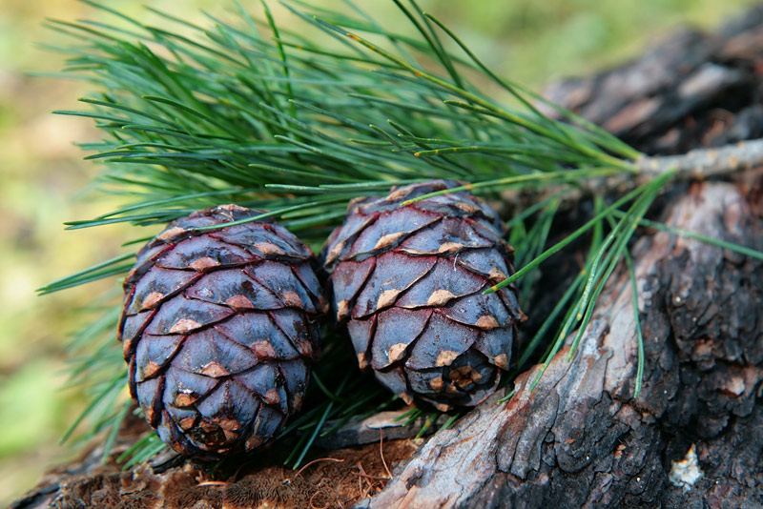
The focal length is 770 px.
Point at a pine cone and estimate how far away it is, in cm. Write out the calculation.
Position in the image: (221, 331)
Endpoints: (206, 457), (235, 207)
Apparent size = √((235 − 206)² + (457 − 207)²) = 252 px
Real size ≈ 7.2 cm
Depth = focal length × real size / apparent size = 770 × 7.2 / 252 = 22.0 cm
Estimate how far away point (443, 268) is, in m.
0.224
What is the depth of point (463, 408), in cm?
24.3
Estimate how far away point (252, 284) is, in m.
0.222
